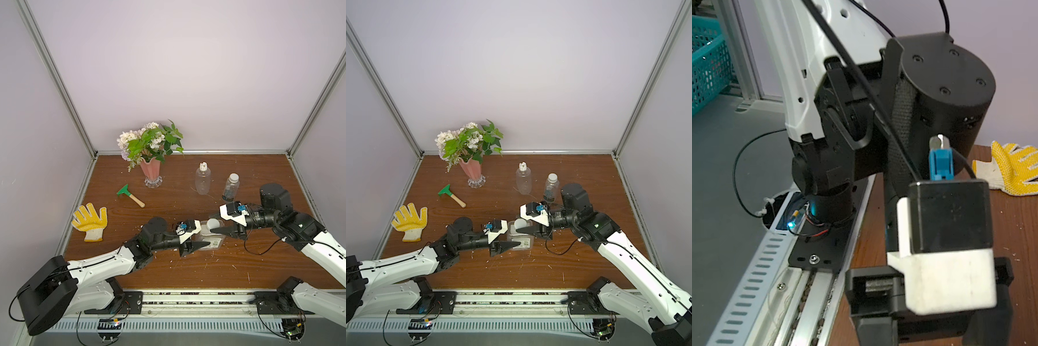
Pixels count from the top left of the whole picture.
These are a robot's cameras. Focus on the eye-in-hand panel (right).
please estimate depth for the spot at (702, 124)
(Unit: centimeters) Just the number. 77.9
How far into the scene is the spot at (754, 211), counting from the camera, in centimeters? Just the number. 58.1
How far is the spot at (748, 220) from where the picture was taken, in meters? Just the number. 0.566
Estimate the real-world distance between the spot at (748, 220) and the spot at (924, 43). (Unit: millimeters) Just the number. 437
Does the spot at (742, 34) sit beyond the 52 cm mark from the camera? yes
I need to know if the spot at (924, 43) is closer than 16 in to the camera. yes
